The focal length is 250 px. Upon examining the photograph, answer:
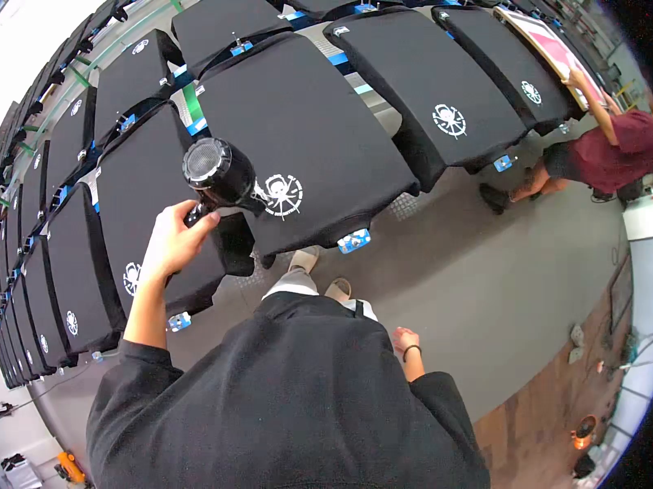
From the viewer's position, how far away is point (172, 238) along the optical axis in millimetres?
276

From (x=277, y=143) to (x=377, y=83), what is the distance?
370 millimetres

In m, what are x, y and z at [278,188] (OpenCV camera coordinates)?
(-0.111, -0.134, 0.575)

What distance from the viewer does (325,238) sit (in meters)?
0.580

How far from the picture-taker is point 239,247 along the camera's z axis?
63.3 cm

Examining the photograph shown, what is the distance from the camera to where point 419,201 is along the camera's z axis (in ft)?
4.389

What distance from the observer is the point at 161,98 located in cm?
63.0

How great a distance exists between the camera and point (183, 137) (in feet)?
2.015

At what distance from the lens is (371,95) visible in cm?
128.7

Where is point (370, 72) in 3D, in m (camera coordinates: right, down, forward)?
(0.144, -0.510, 0.614)

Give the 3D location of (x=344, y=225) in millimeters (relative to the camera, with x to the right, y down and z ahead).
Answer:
(41, -44, 575)

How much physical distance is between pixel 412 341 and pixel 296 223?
0.447 m

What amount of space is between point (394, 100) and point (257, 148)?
0.411m

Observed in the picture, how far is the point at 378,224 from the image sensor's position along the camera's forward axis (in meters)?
1.423

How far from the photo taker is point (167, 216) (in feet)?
0.928

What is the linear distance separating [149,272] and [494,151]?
0.827 metres
